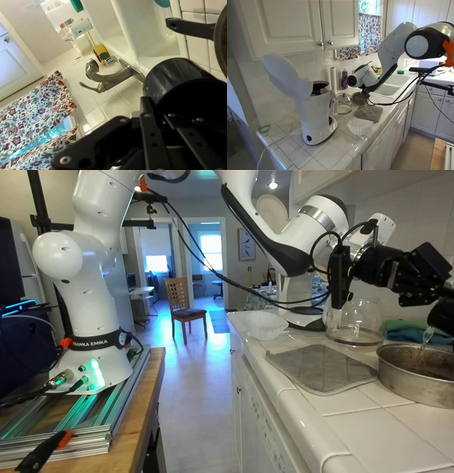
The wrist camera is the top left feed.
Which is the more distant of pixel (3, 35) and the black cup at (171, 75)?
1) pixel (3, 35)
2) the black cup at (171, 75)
1
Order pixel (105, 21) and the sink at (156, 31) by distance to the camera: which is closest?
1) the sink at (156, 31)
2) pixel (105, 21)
1
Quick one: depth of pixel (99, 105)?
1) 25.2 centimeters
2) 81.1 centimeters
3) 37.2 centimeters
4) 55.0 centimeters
2
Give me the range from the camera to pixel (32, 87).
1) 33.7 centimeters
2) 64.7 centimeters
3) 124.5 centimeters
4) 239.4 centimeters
3
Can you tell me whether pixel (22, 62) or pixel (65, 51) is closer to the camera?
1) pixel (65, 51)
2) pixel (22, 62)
2
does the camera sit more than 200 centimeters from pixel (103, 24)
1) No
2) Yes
1
